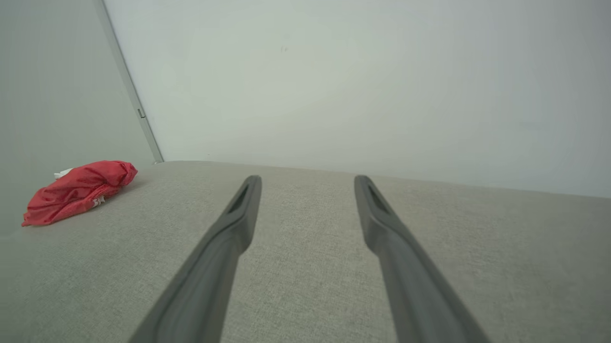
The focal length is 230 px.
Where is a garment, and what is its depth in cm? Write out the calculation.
Pixel: (77, 190)
Edges: (66, 173), (86, 211)
Span in the image = √((86 − 66)² + (211 − 173)²) = 43 px
Actual span ≈ 7.9 cm
Depth = focal length × actual span / span in the image = 230 × 7.9 / 43 = 42.3 cm
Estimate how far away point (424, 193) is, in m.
0.371
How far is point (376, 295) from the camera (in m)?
0.216
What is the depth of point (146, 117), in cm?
91.3
